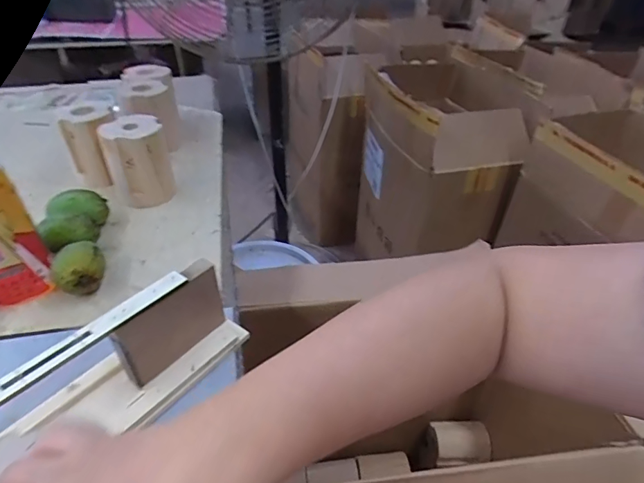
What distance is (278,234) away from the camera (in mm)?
1330

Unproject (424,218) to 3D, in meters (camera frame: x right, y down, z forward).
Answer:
(0.251, -0.057, 1.055)

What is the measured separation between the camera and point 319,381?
196mm

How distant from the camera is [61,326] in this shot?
43.1 centimetres

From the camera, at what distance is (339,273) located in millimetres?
726

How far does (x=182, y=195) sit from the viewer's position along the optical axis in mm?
615

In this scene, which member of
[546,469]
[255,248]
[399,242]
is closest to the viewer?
[546,469]

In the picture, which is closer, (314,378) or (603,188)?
(314,378)

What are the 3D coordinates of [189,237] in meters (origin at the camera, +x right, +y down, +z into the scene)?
(-0.165, -0.005, 0.535)

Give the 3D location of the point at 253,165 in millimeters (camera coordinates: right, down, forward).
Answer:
(-330, -367, 2073)

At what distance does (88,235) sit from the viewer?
49.6cm

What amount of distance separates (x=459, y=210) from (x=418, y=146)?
0.657 ft

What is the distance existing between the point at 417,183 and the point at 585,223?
1.120 ft

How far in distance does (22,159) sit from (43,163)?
0.055m

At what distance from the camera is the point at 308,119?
1442 millimetres

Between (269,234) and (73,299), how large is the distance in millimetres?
1233

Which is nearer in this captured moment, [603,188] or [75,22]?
[603,188]

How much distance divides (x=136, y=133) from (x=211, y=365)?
32.4 centimetres

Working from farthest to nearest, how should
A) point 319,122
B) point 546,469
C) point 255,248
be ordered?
point 319,122
point 255,248
point 546,469

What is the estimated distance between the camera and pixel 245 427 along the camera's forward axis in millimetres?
178

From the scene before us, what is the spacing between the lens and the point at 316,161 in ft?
4.843

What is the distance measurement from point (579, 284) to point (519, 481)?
30.8cm

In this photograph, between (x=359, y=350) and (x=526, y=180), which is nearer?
(x=359, y=350)
